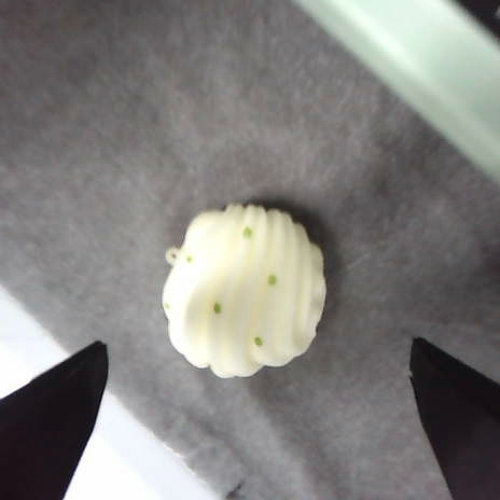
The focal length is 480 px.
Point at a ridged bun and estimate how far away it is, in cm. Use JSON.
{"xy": [245, 289], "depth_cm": 15.0}
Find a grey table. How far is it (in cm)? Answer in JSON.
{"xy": [45, 146], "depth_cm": 18.1}
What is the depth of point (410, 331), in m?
0.168
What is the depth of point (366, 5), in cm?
11.2
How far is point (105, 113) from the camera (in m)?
0.177
